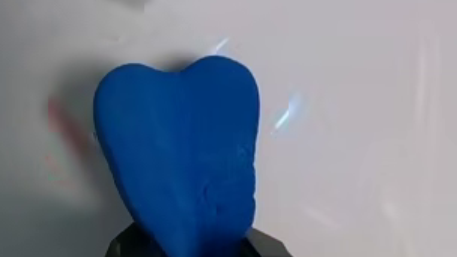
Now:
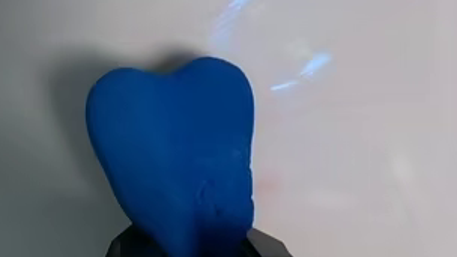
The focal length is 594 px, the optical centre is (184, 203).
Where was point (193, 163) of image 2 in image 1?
moved
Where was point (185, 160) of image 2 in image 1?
moved
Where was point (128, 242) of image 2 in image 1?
on the gripper
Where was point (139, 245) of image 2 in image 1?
on the gripper
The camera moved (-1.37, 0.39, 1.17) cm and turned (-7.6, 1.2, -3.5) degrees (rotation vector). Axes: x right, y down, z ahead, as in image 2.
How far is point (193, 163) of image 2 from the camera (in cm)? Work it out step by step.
In image 1: it moved, so can't triangulate
Depth ~ 12.0 cm
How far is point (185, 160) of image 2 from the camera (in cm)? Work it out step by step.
In image 1: it moved, so can't triangulate
Depth ~ 11.9 cm
